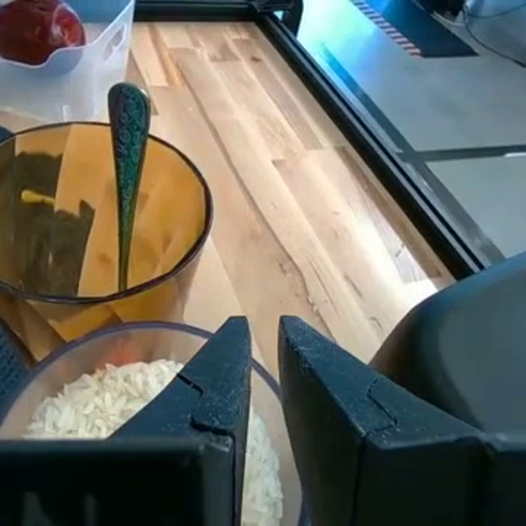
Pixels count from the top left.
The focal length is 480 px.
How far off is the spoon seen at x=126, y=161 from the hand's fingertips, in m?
Right now, the spoon seen at x=126, y=161 is 0.120 meters from the gripper tips.

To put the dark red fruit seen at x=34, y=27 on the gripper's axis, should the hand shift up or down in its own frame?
For pointing at the dark red fruit seen at x=34, y=27, the required vertical shift in the gripper's frame is up.

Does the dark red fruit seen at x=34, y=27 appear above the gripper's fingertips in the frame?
Yes.

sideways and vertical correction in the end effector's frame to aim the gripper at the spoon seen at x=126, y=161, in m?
To line the gripper up with the spoon seen at x=126, y=161 in its own frame, it should move 0.053 meters to the left and 0.024 meters up.

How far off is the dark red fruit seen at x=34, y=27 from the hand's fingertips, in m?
Right now, the dark red fruit seen at x=34, y=27 is 0.441 meters from the gripper tips.

